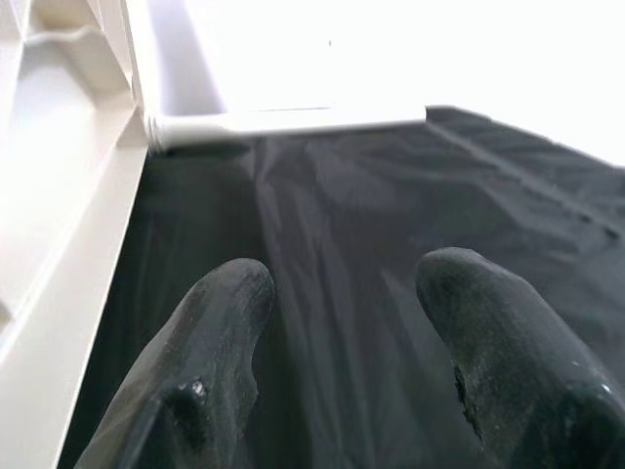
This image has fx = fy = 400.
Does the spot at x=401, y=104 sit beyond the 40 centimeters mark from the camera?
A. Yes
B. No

A

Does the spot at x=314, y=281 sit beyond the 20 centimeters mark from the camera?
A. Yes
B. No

A

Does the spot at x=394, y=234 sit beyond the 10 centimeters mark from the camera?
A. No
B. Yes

B

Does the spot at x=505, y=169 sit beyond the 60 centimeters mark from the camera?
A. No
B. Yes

A

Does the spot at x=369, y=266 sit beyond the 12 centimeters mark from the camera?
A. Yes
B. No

A

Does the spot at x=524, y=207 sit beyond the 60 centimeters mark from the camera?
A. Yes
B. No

B

